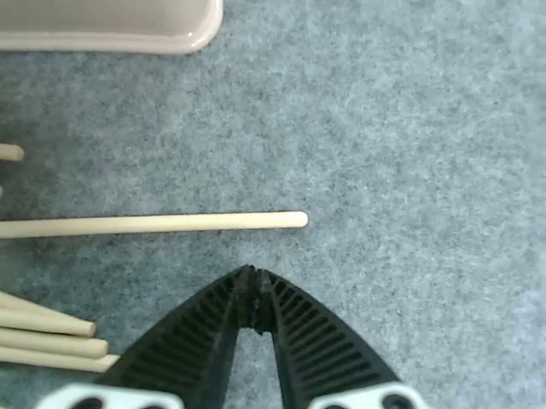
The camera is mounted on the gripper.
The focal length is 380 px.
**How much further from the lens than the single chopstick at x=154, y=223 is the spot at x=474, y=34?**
2.4 centimetres.

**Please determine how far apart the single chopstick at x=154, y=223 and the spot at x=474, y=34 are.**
14.8 centimetres.

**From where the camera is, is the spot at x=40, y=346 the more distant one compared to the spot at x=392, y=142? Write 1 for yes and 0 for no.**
0

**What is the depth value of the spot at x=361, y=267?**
14.1 centimetres.

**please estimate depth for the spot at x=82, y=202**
13.8 centimetres.

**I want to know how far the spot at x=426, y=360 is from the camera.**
13.7 centimetres.

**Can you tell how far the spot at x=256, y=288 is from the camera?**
11.9 centimetres.

